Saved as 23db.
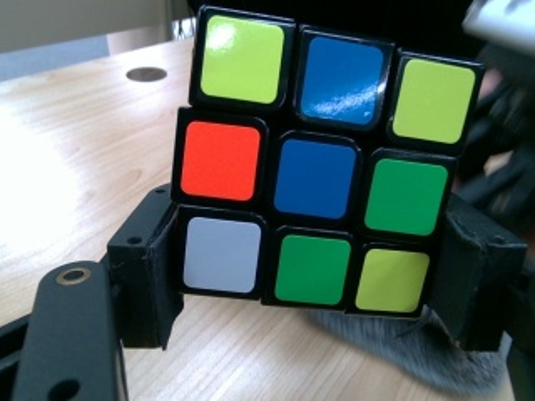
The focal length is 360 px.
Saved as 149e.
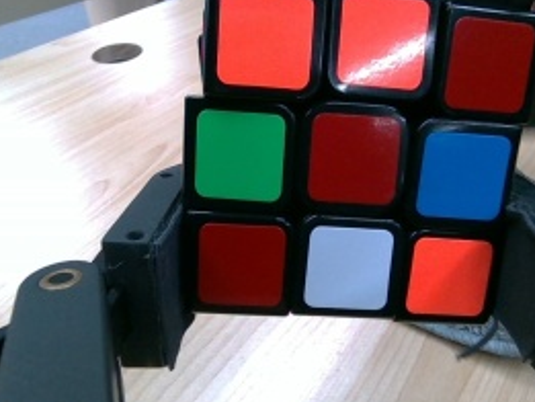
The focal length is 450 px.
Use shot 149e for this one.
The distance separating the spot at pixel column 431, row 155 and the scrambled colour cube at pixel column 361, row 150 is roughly 13 mm.
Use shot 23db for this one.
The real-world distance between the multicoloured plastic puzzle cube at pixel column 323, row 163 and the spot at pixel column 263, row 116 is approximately 17 mm.
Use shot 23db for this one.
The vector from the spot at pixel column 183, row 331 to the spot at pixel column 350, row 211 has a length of 138 mm.
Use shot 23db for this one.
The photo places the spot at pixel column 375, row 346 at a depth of 189 mm.
